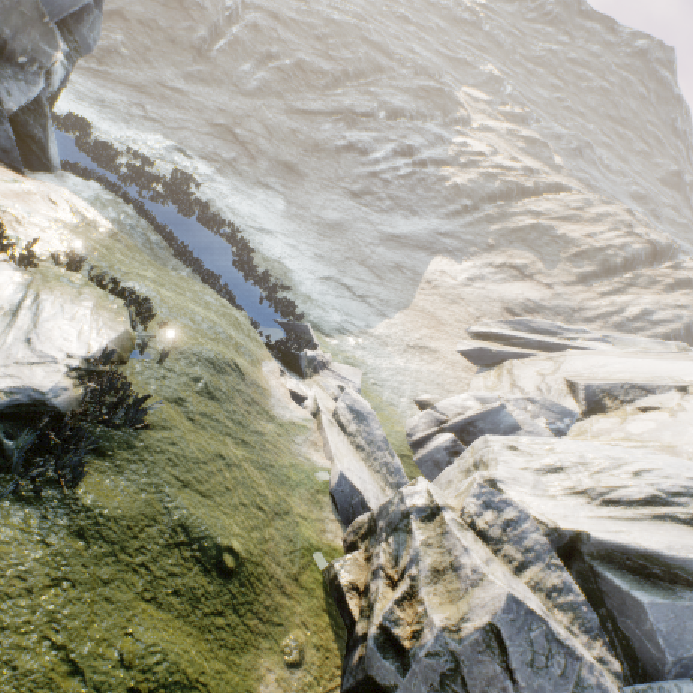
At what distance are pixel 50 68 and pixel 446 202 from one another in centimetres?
2573

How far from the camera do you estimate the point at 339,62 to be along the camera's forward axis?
40955mm

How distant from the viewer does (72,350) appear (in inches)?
222

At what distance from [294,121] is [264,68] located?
20.0 ft

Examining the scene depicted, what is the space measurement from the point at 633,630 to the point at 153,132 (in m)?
25.0

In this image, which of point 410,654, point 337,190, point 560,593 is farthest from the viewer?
point 337,190

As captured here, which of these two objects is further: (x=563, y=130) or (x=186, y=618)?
(x=563, y=130)

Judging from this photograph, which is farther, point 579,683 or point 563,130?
point 563,130

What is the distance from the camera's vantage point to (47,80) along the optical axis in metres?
11.4

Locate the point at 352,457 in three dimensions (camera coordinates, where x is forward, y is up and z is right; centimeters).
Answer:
(1015, -235, 9)

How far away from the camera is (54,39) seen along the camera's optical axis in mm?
10419

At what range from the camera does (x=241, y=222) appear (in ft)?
68.4

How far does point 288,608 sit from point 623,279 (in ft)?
106

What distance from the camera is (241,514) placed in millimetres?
6452

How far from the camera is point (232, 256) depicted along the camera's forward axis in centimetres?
1760

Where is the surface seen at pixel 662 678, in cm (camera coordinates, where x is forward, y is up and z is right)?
(661, -439, 413)

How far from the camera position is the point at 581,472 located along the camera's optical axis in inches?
372

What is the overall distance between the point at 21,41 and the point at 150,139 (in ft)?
41.8

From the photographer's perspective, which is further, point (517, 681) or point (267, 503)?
point (267, 503)

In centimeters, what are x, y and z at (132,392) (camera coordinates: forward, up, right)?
(634, -63, -295)

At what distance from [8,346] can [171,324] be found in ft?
12.4

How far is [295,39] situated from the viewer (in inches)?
1550

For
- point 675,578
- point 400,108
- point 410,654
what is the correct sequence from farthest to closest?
point 400,108 → point 675,578 → point 410,654
